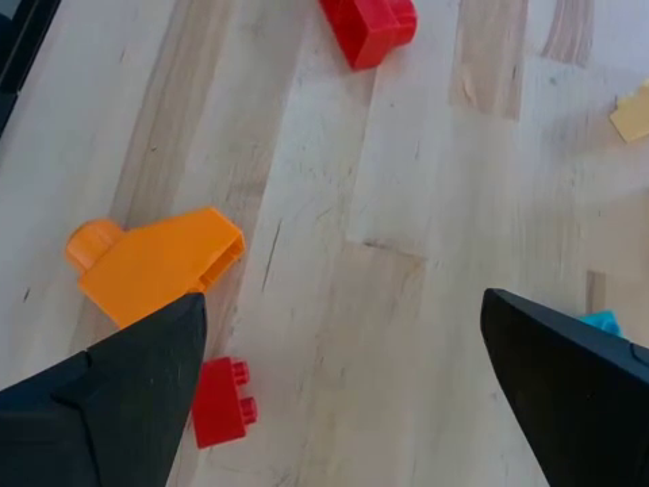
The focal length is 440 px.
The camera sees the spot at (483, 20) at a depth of 277 millimeters.
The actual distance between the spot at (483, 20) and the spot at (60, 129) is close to 258 millimeters.
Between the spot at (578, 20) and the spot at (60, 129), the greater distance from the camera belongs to the spot at (578, 20).
